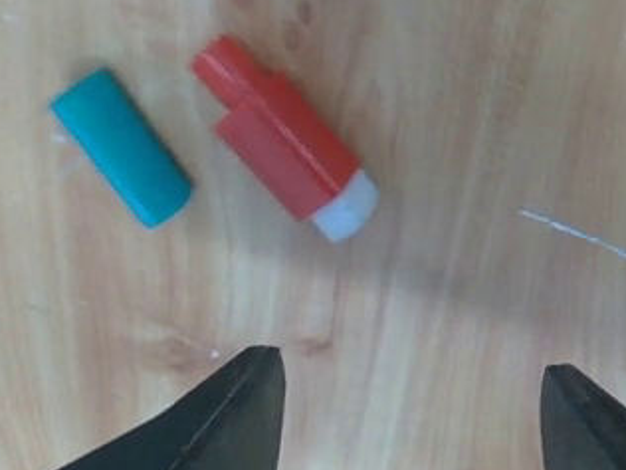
### Depth to the spot at pixel (397,403), please. I need it in metres. Answer in a sentence.
The image puts the spot at pixel (397,403) at a depth of 0.192 meters.

### Of the spot at pixel (420,304) and the spot at pixel (565,86), which one is farther from the camera? Answer in a sentence.
Between the spot at pixel (420,304) and the spot at pixel (565,86), the one that lies farther from the camera is the spot at pixel (420,304).

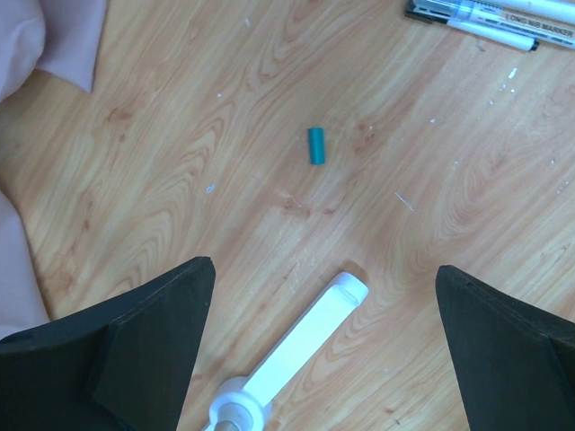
### Depth to the spot at pixel (422,193), please. I need it in metres. Answer in a sentence.
The image puts the spot at pixel (422,193) at a depth of 0.323 meters.

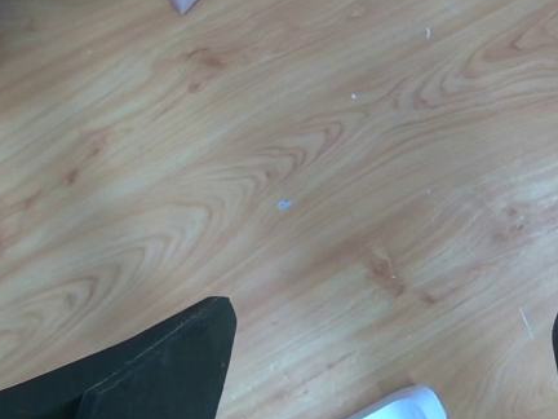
### Depth to the spot at pixel (346,114), please. I need it in metres. Answer in a sentence.
The image puts the spot at pixel (346,114) at a depth of 0.364 meters.

